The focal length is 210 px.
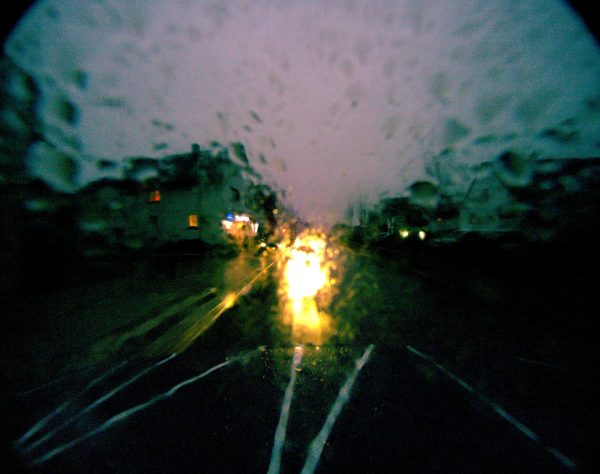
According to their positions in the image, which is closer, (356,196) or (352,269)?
(352,269)

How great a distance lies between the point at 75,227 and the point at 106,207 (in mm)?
5747

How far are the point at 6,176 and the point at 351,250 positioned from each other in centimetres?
2184

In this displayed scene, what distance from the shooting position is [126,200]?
64.9ft

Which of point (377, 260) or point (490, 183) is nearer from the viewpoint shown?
point (377, 260)

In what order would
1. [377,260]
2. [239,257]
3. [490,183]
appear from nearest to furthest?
[377,260], [239,257], [490,183]

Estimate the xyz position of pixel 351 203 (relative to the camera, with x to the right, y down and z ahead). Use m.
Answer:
(7.13, -5.06, 29.54)

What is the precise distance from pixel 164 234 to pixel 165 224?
3.04 ft

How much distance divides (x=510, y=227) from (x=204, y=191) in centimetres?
2848

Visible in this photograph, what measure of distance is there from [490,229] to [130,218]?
36450mm

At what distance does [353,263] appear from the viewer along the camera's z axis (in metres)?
13.9

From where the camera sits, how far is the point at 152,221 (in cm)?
1963

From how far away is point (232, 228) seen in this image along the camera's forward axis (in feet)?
68.3

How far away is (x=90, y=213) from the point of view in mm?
21320

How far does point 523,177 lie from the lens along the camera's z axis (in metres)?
21.6

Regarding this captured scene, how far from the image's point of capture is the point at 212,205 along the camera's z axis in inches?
691

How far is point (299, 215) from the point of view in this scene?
44.7m

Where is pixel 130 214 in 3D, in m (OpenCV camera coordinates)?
(-15.92, -2.31, 19.67)

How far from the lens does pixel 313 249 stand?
17448 millimetres

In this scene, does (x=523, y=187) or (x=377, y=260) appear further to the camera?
(x=523, y=187)

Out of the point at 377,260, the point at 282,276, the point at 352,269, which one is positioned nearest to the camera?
the point at 282,276

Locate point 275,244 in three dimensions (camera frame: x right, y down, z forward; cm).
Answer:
(-226, 41, 1877)

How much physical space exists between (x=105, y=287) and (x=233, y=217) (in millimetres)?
10962
